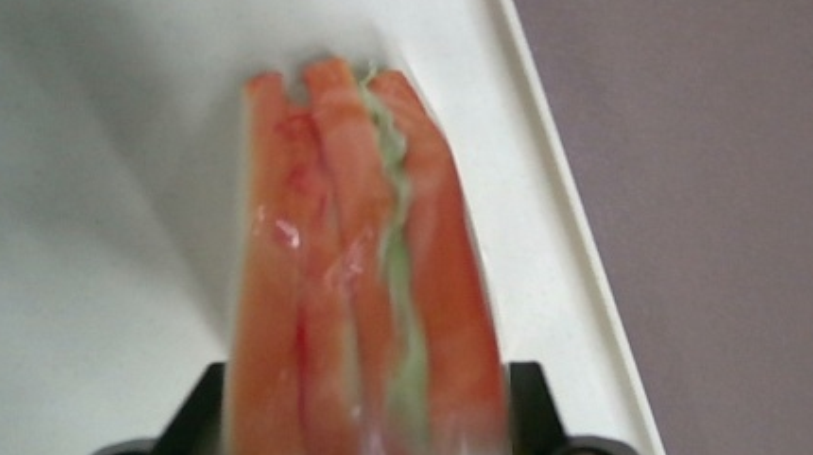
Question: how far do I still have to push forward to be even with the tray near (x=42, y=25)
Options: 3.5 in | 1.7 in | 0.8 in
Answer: 1.7 in

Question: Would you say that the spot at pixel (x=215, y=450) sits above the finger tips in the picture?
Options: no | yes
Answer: no

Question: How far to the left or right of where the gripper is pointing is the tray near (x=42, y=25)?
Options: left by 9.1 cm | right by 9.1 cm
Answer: left by 9.1 cm

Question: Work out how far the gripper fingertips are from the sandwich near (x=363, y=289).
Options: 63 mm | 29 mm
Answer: 29 mm

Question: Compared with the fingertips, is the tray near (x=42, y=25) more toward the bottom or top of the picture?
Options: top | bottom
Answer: top

